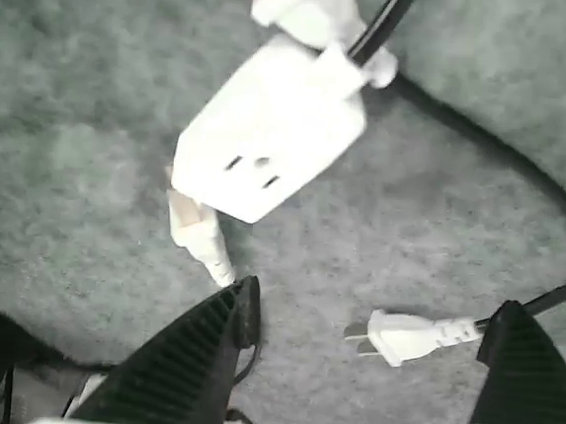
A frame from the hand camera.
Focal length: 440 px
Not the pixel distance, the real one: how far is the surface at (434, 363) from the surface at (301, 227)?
9.7 centimetres
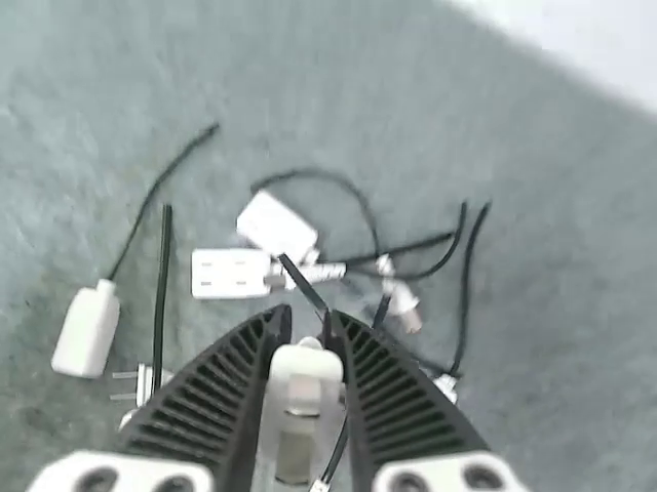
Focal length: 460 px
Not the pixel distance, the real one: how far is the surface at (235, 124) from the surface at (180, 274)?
11.4 centimetres
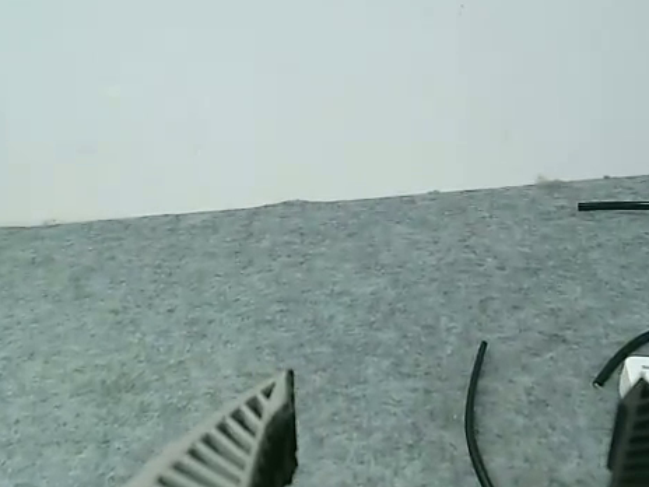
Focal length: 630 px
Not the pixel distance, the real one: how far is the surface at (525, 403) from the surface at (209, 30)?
30.7 centimetres
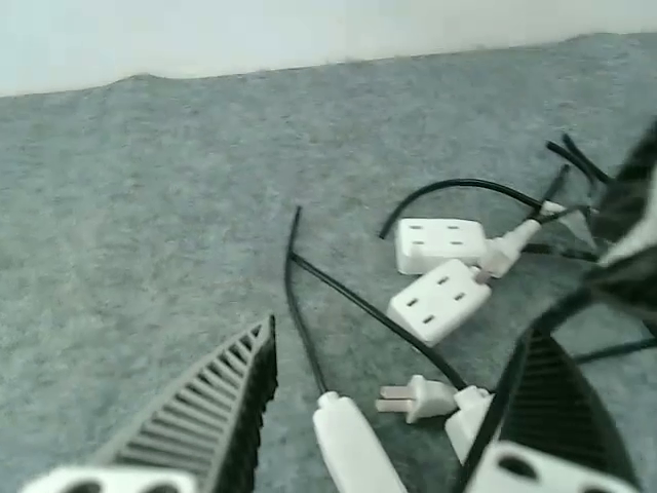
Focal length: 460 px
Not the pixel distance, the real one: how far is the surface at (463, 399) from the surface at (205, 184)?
22.0 centimetres
